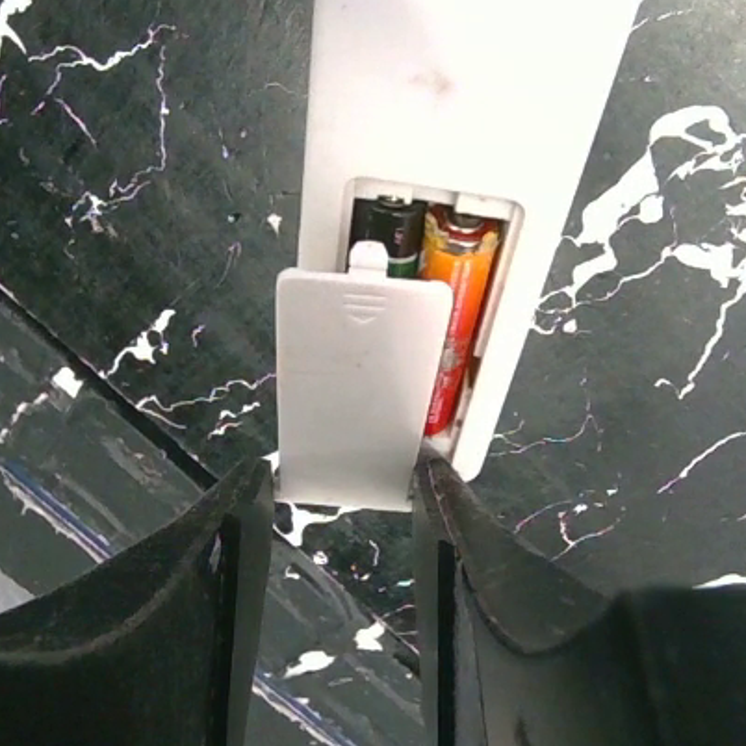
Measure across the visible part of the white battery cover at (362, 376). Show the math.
Real span ≈ 2.4 cm
Endpoints: (279, 373), (435, 379)
Span in pixels = sqrt((435 - 279)^2 + (379 - 373)^2) = 156 px
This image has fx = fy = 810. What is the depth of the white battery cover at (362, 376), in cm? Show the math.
Distance from the camera = focal length * real span / span in pixels = 810 * 2.4 / 156 = 12.5 cm
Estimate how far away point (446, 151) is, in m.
0.097
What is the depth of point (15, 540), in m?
0.357
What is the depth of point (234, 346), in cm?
28.1
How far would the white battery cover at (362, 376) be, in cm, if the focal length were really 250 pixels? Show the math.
Distance from the camera = focal length * real span / span in pixels = 250 * 2.4 / 156 = 3.8 cm
